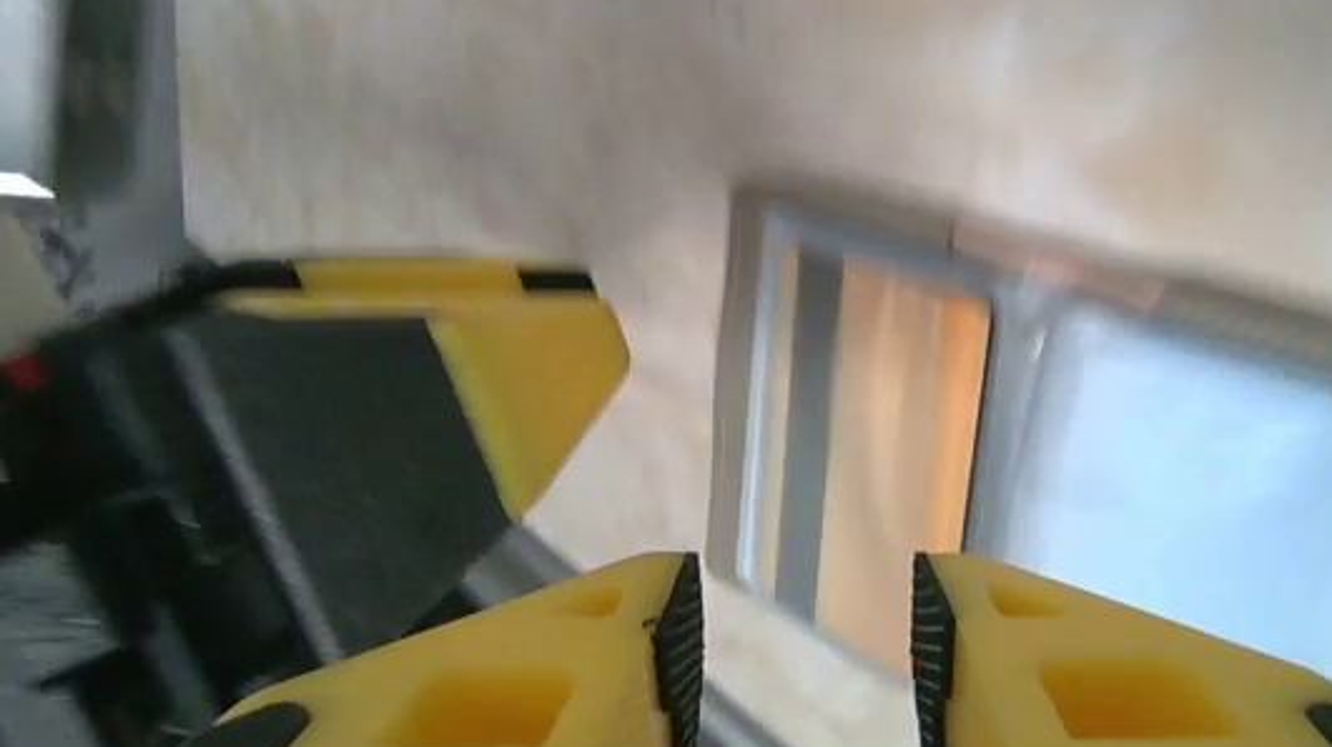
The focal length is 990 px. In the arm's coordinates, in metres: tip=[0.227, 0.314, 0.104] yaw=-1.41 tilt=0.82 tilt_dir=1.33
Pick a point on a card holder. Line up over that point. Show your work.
Card holder: at (1255, 495)
Where the gripper would land: (1220, 377)
Error right in the image ~ 0.007 m
Error up in the image ~ -0.018 m
Image right, in the arm's axes = (cos(yaw), sin(yaw)) = (cos(-1.41), sin(-1.41)) = (0.160, -0.987)
Image up, in the arm's axes = (-sin(yaw), cos(yaw)) = (0.987, 0.160)
Move = error right * image right + error up * image up = 0.007 * (0.160, -0.987) + (-0.018) * (0.987, 0.160) = (-0.017, -0.010) m
Goal = tip + move = (0.227, 0.314) + (-0.017, -0.010) = (0.210, 0.304) m
Distance to move = sqrt((-0.017)**2 + (-0.010)**2) = 0.01972 m
Lined up before moving (within 0.02 m)? 0.01972 < 0.02, so yes
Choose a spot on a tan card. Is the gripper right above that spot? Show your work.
Tan card: at (904, 419)
Where the gripper would land: (1220, 377)
Error right in the image ~ -0.063 m
Error up in the image ~ -0.022 m
Image right, in the arm's axes = (cos(yaw), sin(yaw)) = (cos(-1.41), sin(-1.41)) = (0.160, -0.987)
Image up, in the arm's axes = (-sin(yaw), cos(yaw)) = (0.987, 0.160)
Move = error right * image right + error up * image up = -0.063 * (0.160, -0.987) + (-0.022) * (0.987, 0.160) = (-0.032, 0.059) m
Goal = tip + move = (0.227, 0.314) + (-0.032, 0.059) = (0.195, 0.373) m
Distance to move = sqrt((-0.032)**2 + 0.059**2) = 0.067 m
Lined up (within 0.02 m)? 0.067 >= 0.02, so no
